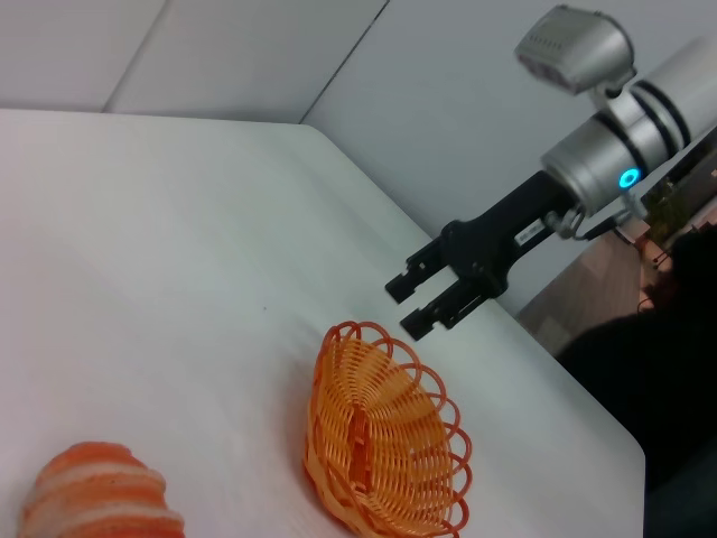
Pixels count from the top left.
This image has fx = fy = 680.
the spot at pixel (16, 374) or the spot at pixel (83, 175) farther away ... the spot at pixel (83, 175)
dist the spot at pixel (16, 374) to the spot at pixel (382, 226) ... 0.520 m
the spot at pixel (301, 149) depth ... 0.806 m
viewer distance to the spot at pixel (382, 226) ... 0.796 m
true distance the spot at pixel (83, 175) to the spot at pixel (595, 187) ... 0.346 m
